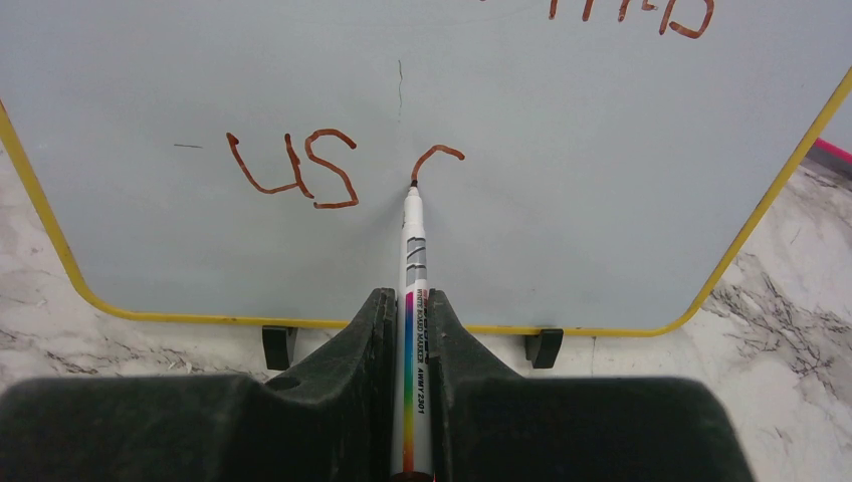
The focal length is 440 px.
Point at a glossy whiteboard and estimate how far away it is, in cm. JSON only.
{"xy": [625, 130], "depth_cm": 18.8}
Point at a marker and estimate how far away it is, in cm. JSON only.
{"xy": [412, 429], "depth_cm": 9.7}
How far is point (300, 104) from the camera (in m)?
0.173
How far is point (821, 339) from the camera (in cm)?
32.0
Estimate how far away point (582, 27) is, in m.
0.162
